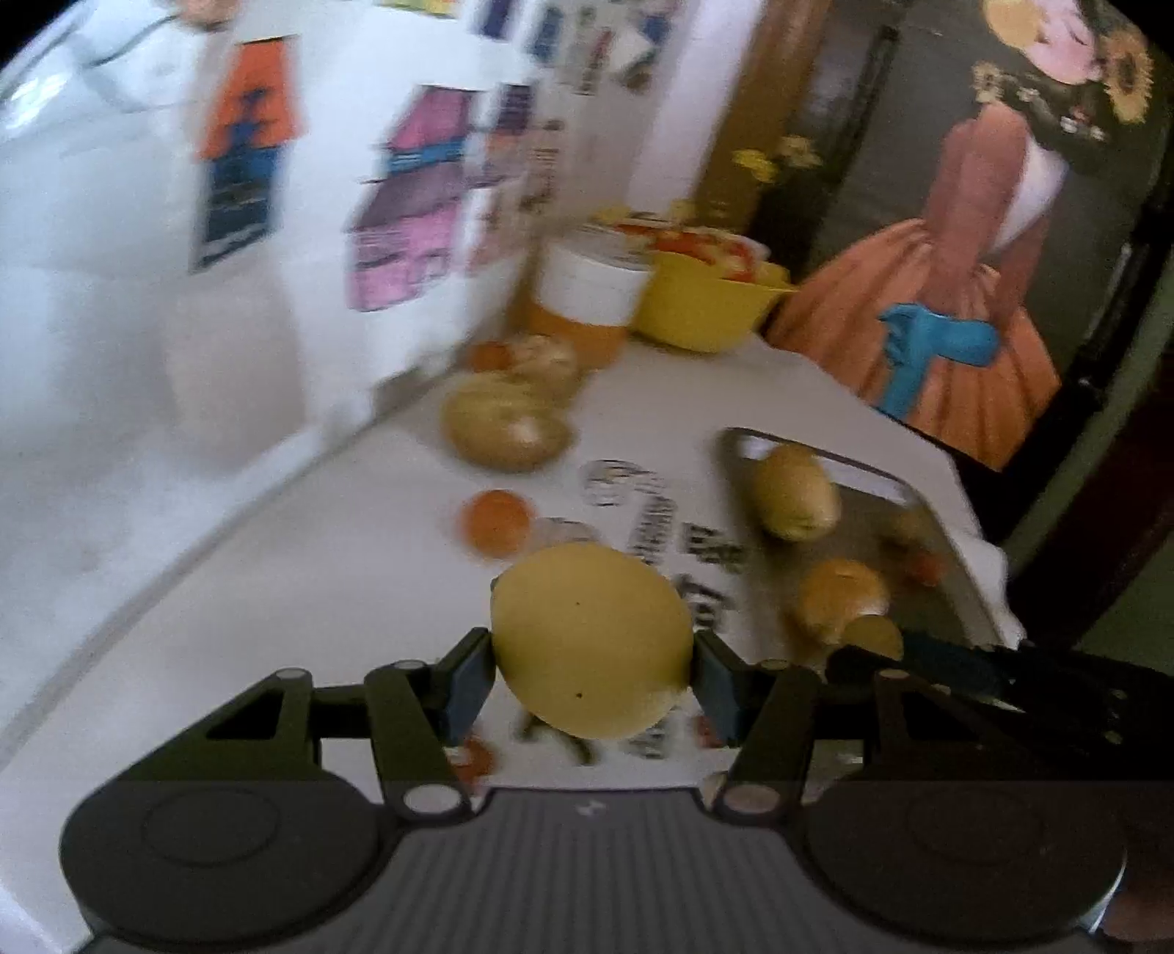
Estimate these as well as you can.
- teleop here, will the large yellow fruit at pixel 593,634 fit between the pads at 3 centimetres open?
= no
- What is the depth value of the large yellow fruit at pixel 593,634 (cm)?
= 13.1
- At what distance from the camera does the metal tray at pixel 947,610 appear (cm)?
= 32.2
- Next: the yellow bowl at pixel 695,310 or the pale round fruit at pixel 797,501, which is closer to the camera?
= pale round fruit
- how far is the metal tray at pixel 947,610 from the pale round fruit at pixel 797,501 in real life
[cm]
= 15.6
